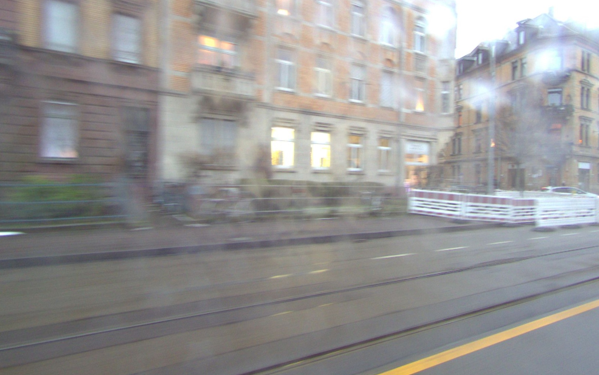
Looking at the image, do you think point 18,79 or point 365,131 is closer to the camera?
point 18,79

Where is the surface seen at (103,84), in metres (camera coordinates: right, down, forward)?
(-8.07, -4.06, 14.38)

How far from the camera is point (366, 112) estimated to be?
21938 mm

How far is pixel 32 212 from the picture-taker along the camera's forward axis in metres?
10.7

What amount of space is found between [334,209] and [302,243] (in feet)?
15.3

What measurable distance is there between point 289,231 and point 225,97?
8.75 metres

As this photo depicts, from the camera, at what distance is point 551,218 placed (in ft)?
43.2

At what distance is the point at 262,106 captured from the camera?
18.1 meters

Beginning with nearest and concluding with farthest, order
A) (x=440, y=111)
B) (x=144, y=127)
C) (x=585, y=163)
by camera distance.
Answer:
(x=144, y=127) < (x=440, y=111) < (x=585, y=163)

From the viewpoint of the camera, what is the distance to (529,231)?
1354 cm

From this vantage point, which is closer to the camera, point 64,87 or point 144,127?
point 64,87

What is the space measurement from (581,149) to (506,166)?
31708 mm

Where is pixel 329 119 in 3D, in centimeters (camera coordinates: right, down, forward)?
(174, -378, 2049)

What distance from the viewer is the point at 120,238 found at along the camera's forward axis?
8.14 m

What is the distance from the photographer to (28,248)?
685 centimetres

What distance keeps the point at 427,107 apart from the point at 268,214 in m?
17.2

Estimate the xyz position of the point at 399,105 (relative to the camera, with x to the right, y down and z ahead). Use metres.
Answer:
(6.58, -5.14, 23.41)

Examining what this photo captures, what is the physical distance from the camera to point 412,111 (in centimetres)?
2382

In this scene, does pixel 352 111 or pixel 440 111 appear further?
pixel 440 111

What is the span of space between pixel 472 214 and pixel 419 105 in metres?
12.6

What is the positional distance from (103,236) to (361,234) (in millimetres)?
6815

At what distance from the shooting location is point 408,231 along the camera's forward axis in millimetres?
14959

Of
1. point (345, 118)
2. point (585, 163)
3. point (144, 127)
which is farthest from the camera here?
point (585, 163)
